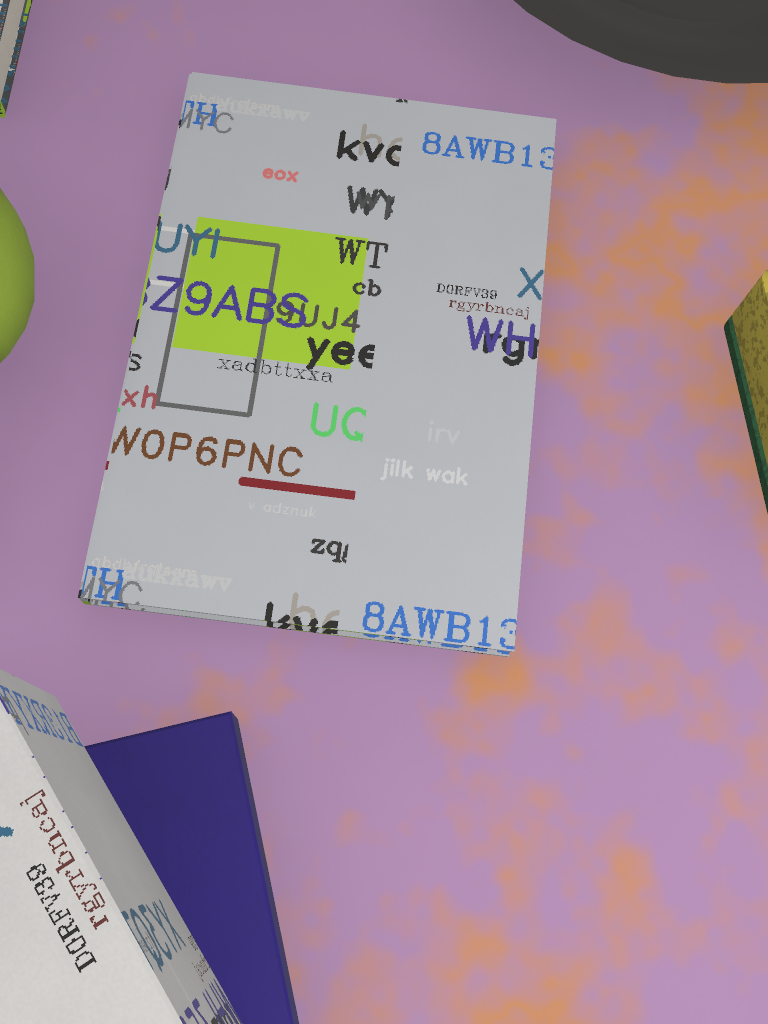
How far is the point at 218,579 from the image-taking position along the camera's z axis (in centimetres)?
27.9

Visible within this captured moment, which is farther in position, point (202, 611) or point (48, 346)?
point (48, 346)

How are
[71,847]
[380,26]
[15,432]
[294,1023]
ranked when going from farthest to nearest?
1. [380,26]
2. [15,432]
3. [294,1023]
4. [71,847]

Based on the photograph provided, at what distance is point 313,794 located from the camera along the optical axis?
0.27 metres

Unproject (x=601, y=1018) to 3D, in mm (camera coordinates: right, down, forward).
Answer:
(55, 128, 259)

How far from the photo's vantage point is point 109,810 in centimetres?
23.6

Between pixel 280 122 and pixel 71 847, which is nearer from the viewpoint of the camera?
pixel 71 847

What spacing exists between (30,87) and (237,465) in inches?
5.98

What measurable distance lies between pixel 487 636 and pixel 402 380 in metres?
0.08

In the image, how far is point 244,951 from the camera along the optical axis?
0.792ft

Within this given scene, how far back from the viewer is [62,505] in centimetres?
29.3

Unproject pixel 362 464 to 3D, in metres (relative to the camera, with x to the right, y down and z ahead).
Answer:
(-0.006, -0.013, 0.291)

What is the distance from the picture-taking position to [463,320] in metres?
0.31

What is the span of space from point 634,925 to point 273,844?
0.10 metres

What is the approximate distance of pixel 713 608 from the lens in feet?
0.96

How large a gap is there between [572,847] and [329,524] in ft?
0.35

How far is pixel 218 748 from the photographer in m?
0.26
